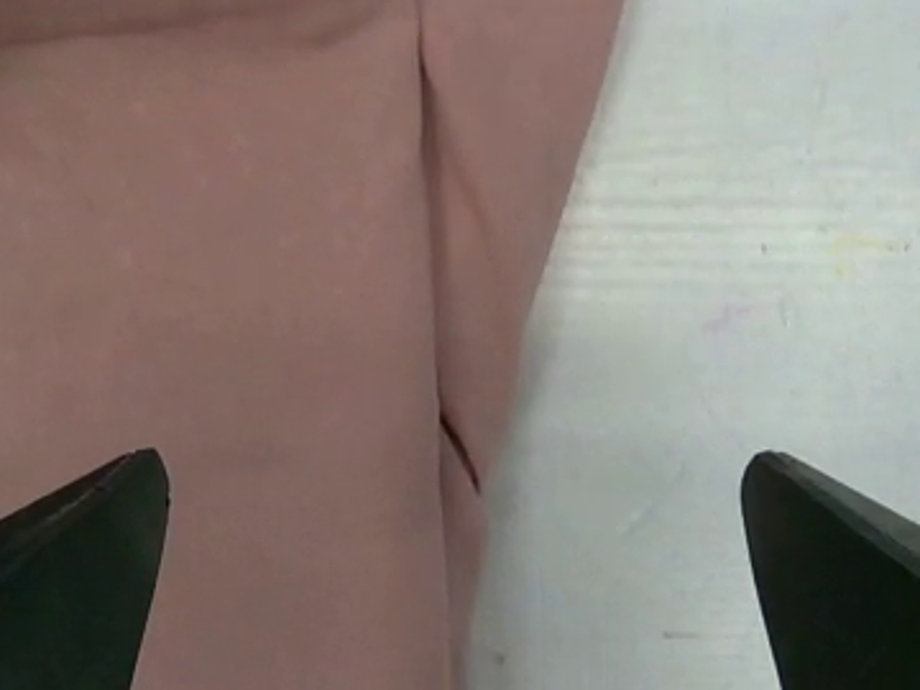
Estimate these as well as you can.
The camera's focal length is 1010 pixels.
Q1. left or right of the jaws: the cloth located at (111,93)
Tell me briefly.
A1. My answer: left.

Q2. What is the remaining forward travel for the fingers to reach the cloth located at (111,93)? Tell me briefly.
A2. Roughly 0.127 metres.

